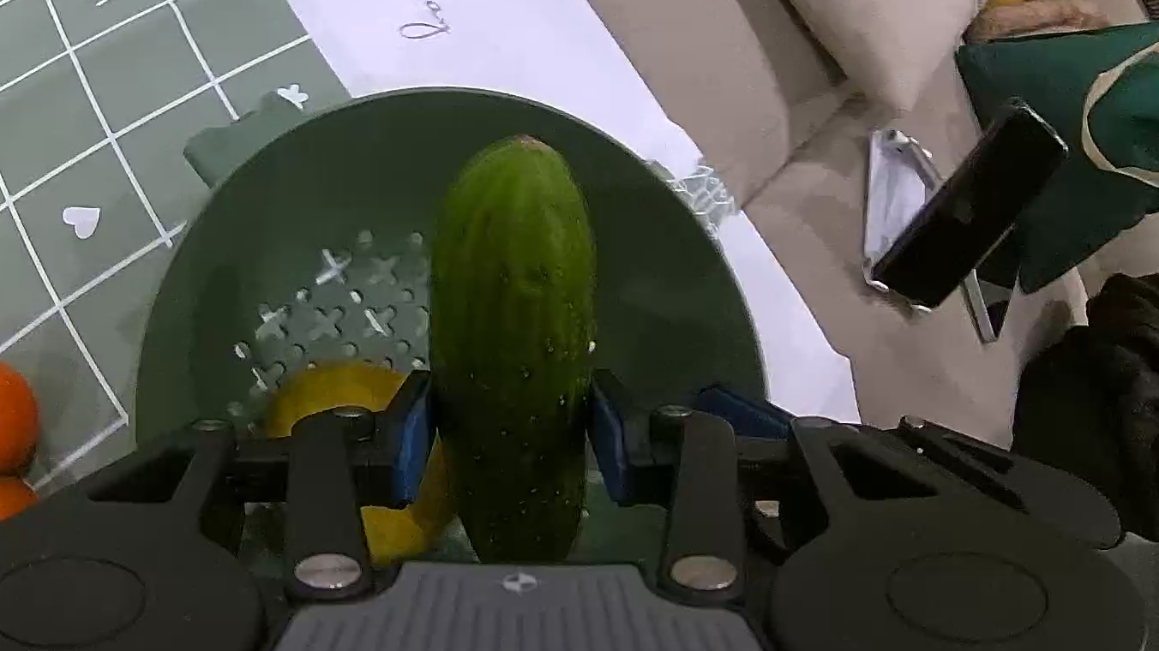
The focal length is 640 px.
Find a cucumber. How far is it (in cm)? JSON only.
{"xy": [512, 285], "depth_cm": 10.9}
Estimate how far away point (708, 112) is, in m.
0.38
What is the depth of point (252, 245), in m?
0.18
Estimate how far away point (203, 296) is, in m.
0.16
